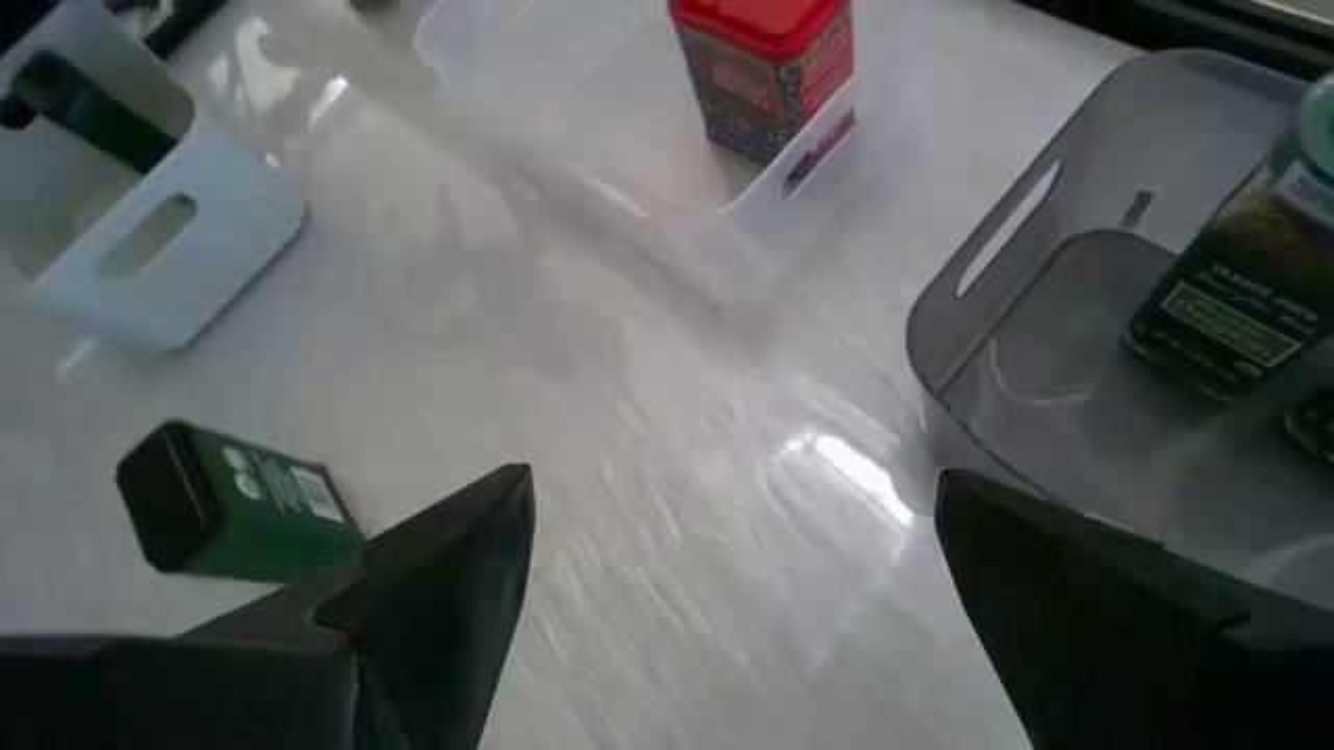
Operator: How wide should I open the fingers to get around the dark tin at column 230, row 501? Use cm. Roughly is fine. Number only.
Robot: 6
